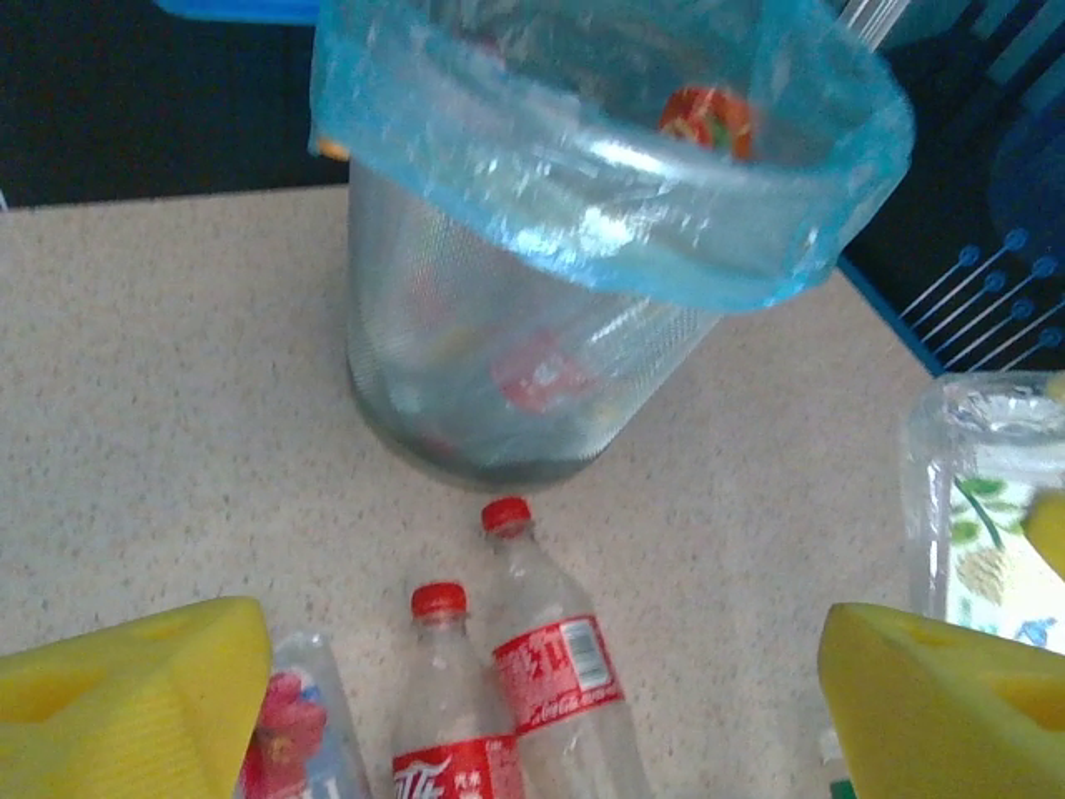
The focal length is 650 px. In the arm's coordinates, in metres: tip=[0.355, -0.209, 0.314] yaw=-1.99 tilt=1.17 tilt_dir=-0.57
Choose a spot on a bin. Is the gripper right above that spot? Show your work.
Bin: pixel (599, 150)
Spot straight below the gripper: below the picture
Gap right in the picture: about 0.024 m
Gap up in the picture: about 0.161 m
Picture right, in the arm's axes = (cos(yaw), sin(yaw)) = (cos(-1.99), sin(-1.99)) = (-0.407, -0.913)
Picture up, in the arm's axes = (-sin(yaw), cos(yaw)) = (0.913, -0.407)
Move = gap right * picture right + gap up * picture up = 0.024 * (-0.407, -0.913) + 0.161 * (0.913, -0.407) = (0.137, -0.087) m
Target = tip + move = (0.355, -0.209) + (0.137, -0.087) = (0.492, -0.296) m
Length of the move = sqrt(0.137^2 + (-0.087)^2) = 0.162 m
Lined up (within 0.02 m)? 0.162 >= 0.02, so no
